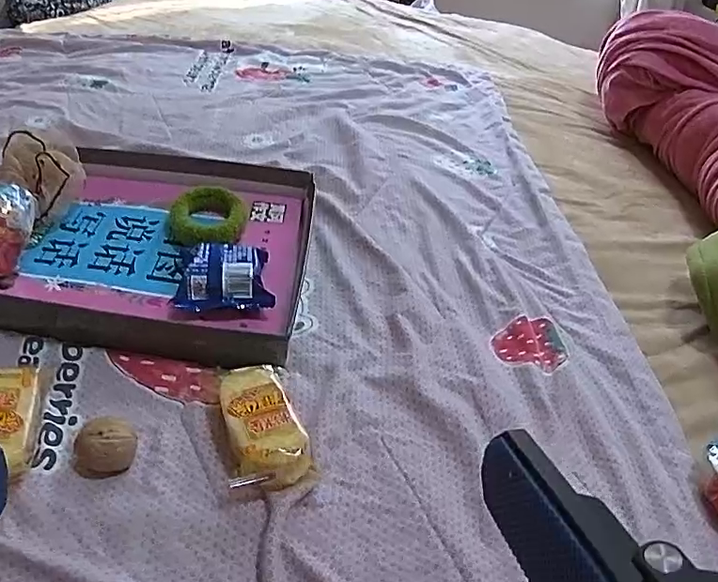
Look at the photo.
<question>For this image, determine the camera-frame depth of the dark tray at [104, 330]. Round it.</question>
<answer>36 centimeters</answer>
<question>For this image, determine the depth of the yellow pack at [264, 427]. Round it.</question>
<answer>30 centimeters</answer>
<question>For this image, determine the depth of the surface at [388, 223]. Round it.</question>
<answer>54 centimeters</answer>
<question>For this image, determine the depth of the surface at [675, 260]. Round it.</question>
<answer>60 centimeters</answer>
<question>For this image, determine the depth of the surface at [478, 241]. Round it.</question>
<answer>54 centimeters</answer>
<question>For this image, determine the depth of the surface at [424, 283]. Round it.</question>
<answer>48 centimeters</answer>
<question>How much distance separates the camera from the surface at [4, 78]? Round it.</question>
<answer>70 centimeters</answer>
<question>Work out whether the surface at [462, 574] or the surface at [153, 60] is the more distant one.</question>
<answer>The surface at [153, 60]</answer>
